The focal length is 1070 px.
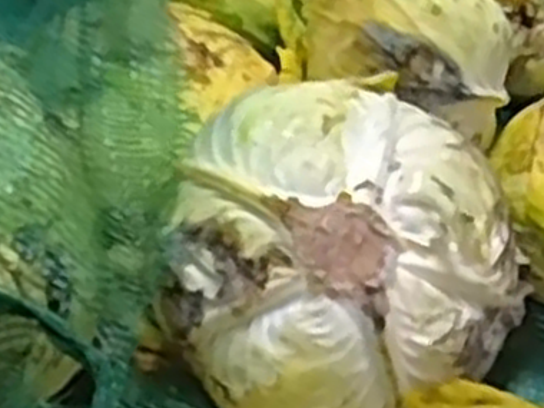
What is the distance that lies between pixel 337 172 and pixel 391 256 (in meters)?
0.051

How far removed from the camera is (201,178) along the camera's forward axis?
55.7 centimetres

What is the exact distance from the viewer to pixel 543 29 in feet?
2.514

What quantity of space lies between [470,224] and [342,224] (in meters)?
0.070

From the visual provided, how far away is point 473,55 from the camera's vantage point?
644 millimetres

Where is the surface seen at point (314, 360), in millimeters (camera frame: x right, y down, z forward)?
(21, 77, 527)

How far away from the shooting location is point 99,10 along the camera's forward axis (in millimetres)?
701

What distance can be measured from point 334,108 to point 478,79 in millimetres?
126

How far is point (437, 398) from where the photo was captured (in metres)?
0.545

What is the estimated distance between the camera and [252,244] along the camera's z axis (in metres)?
0.537

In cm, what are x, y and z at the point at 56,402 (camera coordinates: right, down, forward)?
(-9.8, 9.1, 49.3)

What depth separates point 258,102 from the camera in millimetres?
570

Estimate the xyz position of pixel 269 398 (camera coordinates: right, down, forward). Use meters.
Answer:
(-0.001, 0.098, 0.534)

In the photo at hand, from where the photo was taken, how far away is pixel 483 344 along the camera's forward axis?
558mm

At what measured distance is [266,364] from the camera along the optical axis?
531mm

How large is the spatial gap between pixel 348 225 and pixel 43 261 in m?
0.148

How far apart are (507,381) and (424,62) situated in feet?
0.654

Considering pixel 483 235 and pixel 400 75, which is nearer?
pixel 483 235

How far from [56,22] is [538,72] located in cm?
34.5
